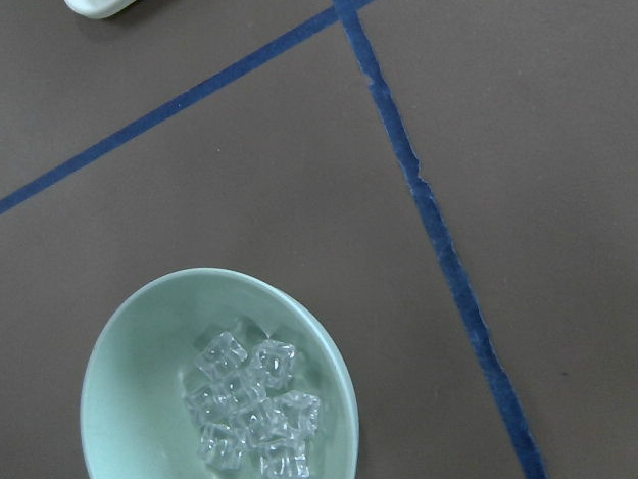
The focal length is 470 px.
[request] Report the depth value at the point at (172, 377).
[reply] Around 25.4 centimetres.
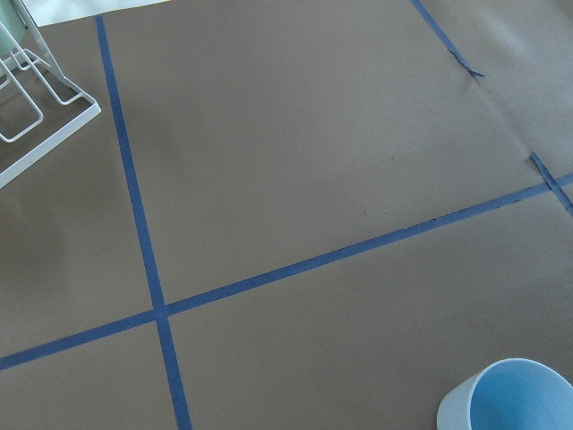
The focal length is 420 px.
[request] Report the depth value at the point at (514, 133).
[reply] Around 45.0 centimetres.
